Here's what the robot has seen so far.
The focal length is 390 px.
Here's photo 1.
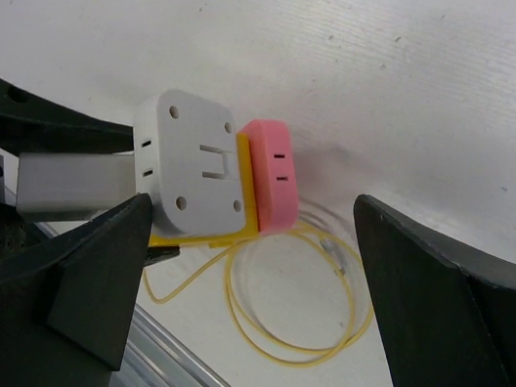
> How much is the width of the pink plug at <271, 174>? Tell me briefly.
Somewhere near 23 mm.
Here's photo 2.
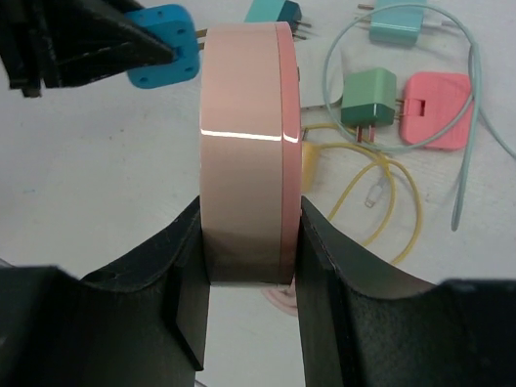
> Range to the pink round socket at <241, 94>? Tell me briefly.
Depth: 105 mm.
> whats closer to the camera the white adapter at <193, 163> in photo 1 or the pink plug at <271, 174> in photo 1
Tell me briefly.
The white adapter is the nearer one.
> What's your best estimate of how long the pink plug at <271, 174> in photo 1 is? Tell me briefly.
Somewhere around 58 mm.
